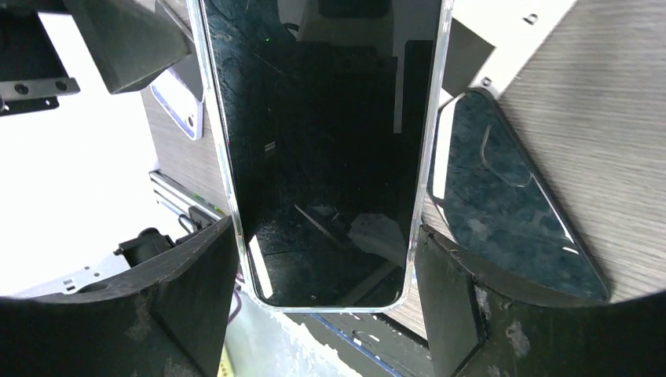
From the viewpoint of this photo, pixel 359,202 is 0.128 meters away.
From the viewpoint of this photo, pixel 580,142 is 0.178 meters away.
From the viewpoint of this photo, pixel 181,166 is 0.610 meters away.
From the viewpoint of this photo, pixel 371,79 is 0.108 meters away.
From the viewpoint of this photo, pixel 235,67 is 0.106 meters away.
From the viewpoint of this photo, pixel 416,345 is 0.321 meters away.
